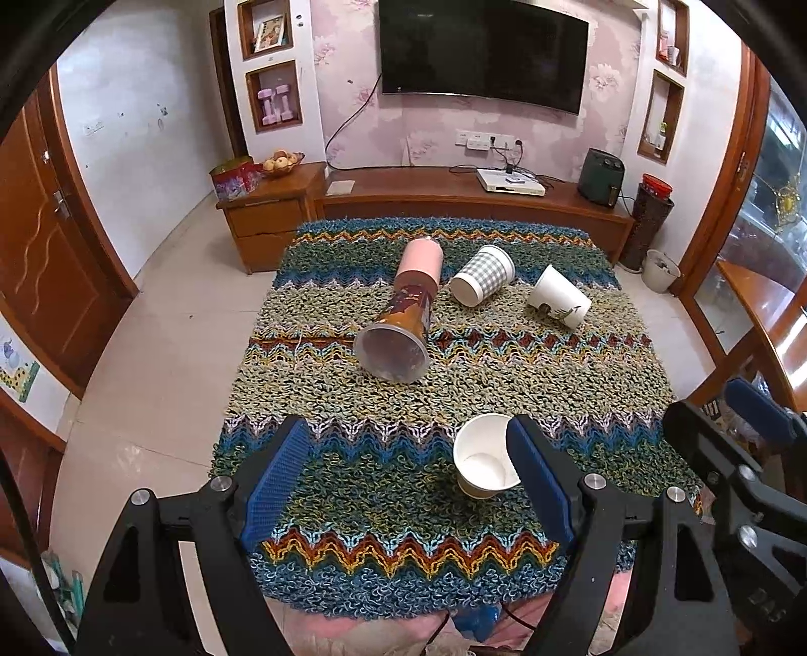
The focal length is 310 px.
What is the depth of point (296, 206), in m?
1.29
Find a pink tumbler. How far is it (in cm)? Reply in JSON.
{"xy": [420, 260], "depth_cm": 44.6}
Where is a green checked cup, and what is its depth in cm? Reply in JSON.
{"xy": [482, 275], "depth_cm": 43.3}
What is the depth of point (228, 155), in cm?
243.3
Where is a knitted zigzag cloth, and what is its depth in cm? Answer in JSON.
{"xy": [454, 374], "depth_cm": 39.4}
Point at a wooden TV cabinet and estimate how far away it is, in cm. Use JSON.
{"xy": [454, 197], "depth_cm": 135.6}
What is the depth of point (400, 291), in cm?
41.4
